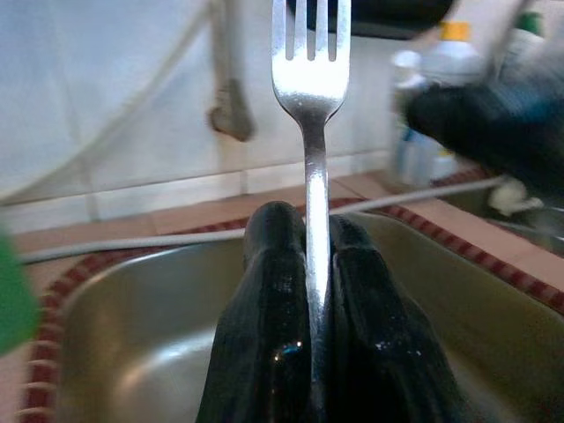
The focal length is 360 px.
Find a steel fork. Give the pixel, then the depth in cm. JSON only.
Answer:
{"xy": [310, 131], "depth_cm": 10.7}

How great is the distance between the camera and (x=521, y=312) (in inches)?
13.40

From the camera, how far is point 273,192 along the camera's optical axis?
0.50 m

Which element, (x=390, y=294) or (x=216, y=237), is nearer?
(x=390, y=294)

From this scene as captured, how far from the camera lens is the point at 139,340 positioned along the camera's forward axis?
1.265 feet

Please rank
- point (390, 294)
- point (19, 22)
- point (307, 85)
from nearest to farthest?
point (390, 294)
point (307, 85)
point (19, 22)

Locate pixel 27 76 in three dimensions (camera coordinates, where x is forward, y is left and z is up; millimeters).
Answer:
(334, 243, 128)

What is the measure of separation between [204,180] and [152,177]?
0.210 ft

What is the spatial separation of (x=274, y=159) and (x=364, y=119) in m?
0.16

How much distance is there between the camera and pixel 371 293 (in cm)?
6.4

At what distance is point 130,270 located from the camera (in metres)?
0.36

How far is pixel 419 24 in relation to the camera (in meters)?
0.48

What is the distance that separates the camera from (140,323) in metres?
0.38

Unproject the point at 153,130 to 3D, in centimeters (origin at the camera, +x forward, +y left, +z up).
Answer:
(40.4, 14.9, 9.2)

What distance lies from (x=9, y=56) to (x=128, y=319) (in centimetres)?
27.3

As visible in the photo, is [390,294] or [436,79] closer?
[390,294]

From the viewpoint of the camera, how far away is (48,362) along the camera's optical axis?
0.805 ft

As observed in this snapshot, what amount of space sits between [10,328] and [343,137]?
1.468ft
